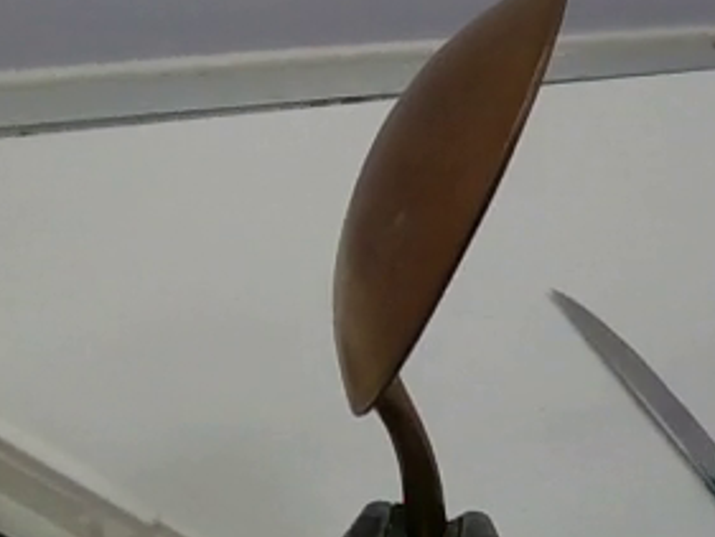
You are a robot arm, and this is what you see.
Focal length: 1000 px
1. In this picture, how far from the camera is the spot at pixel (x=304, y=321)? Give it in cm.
Around 45.7 centimeters.
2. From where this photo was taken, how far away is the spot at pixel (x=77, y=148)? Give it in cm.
Around 48.7 centimeters.
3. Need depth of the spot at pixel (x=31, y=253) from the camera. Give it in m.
Around 0.452 meters.
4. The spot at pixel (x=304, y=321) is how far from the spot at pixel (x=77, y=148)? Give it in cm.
Around 13.3 centimeters.
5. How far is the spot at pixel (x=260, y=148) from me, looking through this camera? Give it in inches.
Around 20.0 inches.
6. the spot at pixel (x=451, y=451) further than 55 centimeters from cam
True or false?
False.
